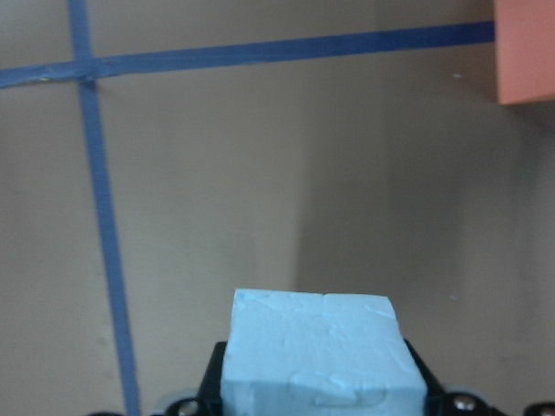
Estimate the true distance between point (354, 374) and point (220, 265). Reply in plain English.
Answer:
My estimate is 12.3 cm.
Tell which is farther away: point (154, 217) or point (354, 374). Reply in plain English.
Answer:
It would be point (154, 217).
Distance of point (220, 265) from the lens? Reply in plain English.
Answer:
It's roughly 23.0 cm from the lens.
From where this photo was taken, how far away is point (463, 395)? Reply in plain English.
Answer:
Its depth is about 11.0 cm.
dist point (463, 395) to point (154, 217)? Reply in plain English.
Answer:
About 17.1 cm apart.
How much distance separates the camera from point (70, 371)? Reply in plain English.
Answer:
It's roughly 24.3 cm from the lens.
